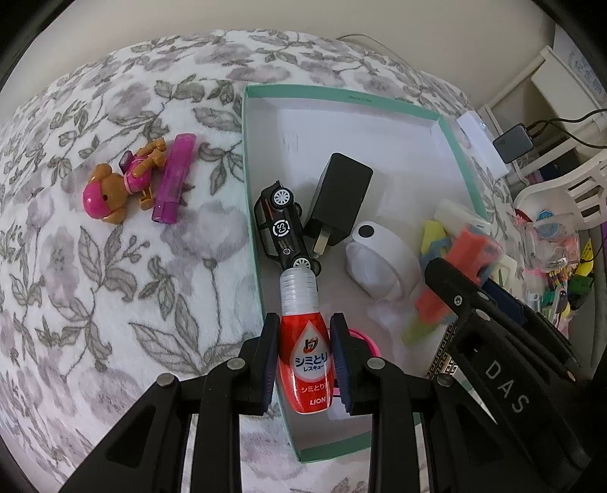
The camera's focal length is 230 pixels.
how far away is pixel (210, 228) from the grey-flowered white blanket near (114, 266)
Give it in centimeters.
8.6
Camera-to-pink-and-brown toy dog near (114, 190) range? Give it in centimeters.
12.2
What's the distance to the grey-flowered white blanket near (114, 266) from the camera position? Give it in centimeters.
13.7
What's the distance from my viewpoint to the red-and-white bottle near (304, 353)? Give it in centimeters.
10.3
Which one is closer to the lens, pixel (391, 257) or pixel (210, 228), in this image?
pixel (391, 257)
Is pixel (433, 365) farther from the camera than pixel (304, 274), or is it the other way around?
pixel (433, 365)
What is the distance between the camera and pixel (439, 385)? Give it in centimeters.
6.1
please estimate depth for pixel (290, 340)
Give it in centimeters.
10.6
